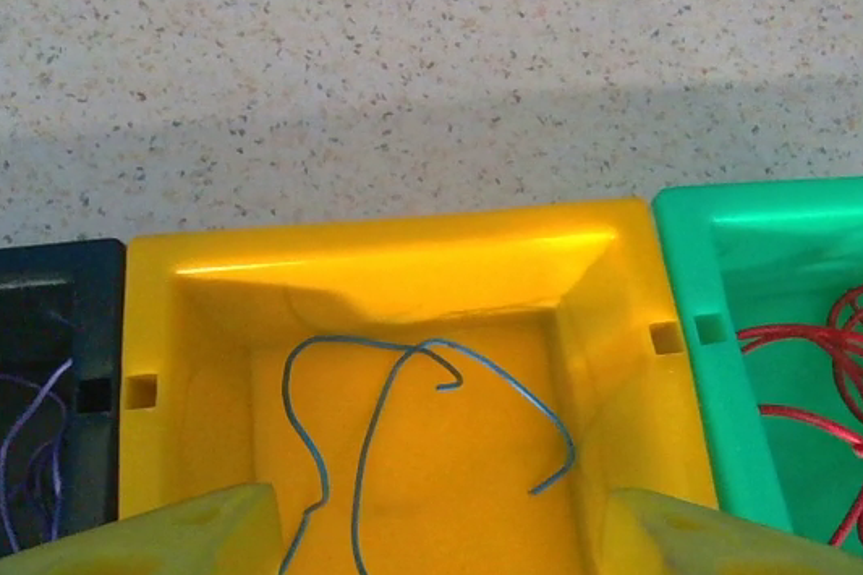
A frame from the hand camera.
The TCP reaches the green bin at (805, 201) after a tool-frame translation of 87 mm right, 24 mm up and 77 mm forward.
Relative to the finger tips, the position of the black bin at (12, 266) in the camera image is higher.
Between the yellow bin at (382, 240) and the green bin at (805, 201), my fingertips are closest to the yellow bin.
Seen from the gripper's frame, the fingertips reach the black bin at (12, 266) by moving 92 mm left, 16 mm up and 53 mm forward.
